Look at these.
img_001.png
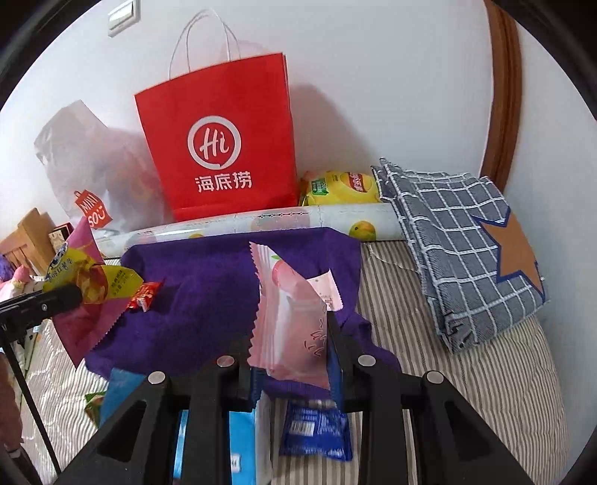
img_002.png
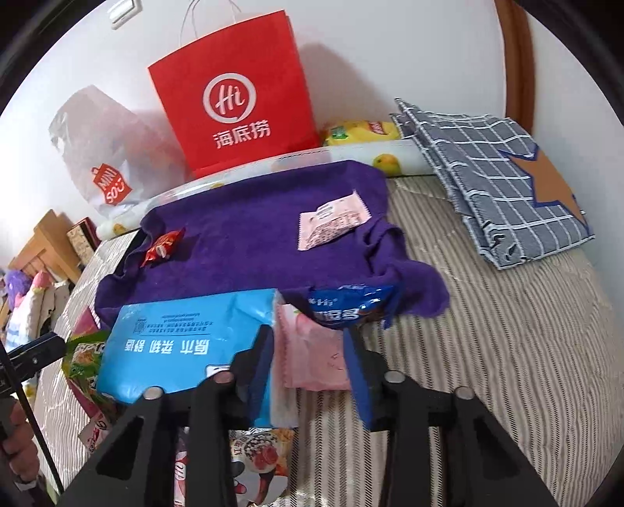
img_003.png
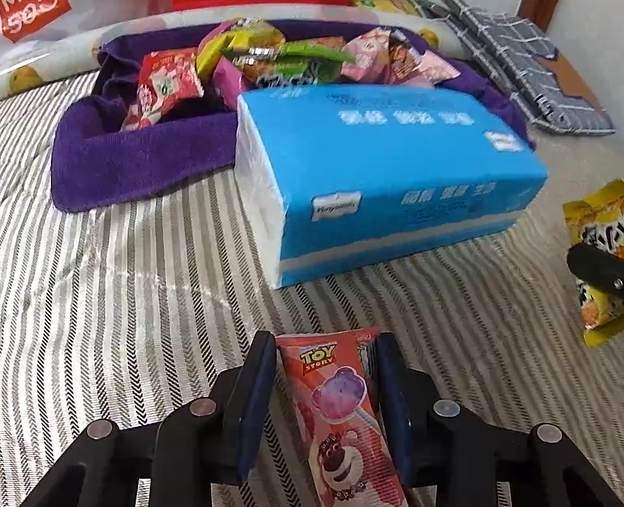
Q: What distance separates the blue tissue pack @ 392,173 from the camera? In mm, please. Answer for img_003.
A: 130 mm
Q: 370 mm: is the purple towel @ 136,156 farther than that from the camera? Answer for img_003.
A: no
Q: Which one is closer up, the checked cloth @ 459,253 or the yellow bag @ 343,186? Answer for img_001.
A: the checked cloth
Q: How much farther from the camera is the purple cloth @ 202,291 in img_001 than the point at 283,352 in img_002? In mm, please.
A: 159 mm
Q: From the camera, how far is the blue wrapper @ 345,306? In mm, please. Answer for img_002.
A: 153 mm
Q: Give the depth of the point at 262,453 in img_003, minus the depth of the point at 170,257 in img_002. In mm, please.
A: -173 mm
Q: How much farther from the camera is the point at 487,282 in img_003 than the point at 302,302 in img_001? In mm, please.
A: 80 mm
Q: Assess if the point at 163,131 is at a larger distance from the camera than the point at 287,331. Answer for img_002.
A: yes
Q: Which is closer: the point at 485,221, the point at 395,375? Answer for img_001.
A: the point at 395,375
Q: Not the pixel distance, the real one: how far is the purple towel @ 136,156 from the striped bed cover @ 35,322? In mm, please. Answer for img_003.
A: 101 mm
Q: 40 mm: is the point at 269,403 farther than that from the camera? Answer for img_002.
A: yes
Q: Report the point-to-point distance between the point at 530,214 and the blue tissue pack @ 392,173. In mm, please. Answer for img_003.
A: 159 mm
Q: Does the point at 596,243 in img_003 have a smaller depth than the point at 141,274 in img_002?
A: yes
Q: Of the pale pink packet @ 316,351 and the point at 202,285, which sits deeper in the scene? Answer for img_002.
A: the point at 202,285
